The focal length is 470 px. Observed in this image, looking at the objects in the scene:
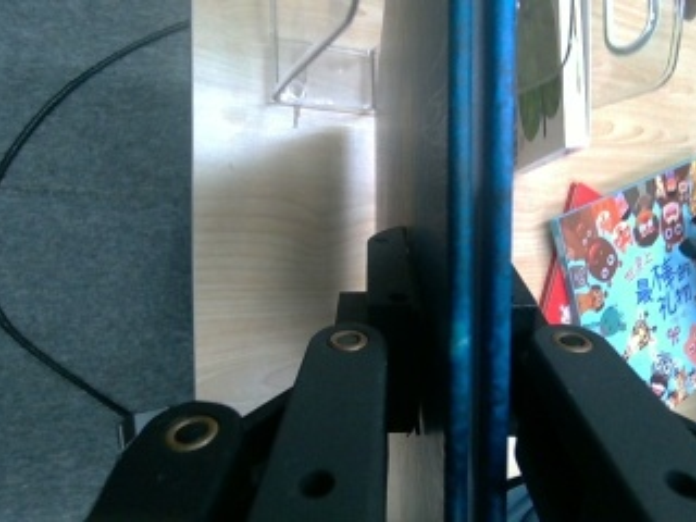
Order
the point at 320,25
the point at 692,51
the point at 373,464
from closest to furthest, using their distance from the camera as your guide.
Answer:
the point at 373,464
the point at 320,25
the point at 692,51

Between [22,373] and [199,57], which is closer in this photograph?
[199,57]

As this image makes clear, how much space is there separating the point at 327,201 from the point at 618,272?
31.3cm

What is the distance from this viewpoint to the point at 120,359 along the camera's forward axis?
2.956 ft

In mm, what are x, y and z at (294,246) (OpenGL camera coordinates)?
(-38, 10, -352)

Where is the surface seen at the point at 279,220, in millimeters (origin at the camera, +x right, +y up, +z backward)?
(-49, 29, -348)

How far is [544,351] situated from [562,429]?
0.042ft

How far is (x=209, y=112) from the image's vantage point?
1.075 feet

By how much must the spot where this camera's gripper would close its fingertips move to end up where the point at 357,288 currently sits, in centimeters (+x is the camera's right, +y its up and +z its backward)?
(-1.0, -1.9, -26.1)

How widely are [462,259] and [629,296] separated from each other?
1.607 feet

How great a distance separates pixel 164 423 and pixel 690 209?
612mm

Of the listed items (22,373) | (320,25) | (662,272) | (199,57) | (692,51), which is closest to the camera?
(199,57)

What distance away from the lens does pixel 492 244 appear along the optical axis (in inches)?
2.52

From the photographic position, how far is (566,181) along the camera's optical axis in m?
0.458

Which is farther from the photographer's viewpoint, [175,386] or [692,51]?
[175,386]

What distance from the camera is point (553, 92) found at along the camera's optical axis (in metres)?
0.307

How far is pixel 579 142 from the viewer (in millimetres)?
296

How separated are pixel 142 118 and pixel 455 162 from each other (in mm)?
962

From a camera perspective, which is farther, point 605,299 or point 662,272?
point 662,272

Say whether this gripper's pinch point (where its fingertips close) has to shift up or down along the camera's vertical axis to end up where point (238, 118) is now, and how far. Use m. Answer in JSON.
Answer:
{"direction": "up", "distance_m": 0.101}

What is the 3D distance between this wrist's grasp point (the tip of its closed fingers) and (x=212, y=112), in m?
0.265

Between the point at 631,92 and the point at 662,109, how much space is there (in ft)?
0.816

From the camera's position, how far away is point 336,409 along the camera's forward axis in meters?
0.060

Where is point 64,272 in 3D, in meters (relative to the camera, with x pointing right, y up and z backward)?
(-0.497, -0.021, -0.865)

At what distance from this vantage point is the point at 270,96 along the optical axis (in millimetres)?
343

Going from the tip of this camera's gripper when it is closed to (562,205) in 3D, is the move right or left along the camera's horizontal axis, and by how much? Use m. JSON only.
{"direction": "right", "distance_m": 0.196}

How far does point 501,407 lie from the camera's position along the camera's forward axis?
2.59 inches
